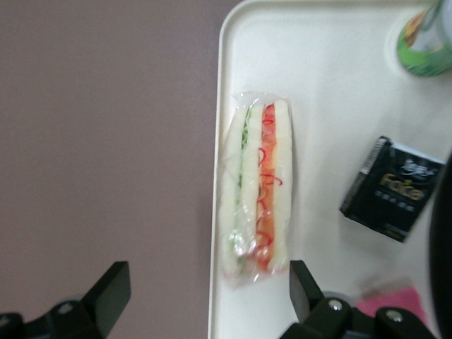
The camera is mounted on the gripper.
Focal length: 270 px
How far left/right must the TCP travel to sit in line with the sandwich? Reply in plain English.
Looks like 3.2 centimetres right.

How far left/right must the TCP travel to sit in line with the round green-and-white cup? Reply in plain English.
Looks like 14.1 centimetres right.

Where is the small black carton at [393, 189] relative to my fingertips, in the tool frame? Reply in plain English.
It's 13.6 centimetres right, 3.1 centimetres up and 5.9 centimetres forward.

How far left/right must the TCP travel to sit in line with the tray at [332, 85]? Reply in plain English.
Looks like 9.8 centimetres right.

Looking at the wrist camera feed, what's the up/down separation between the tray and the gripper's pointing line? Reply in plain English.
Go 11.5 centimetres up.

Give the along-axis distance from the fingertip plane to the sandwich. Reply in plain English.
Approx. 8.5 centimetres.

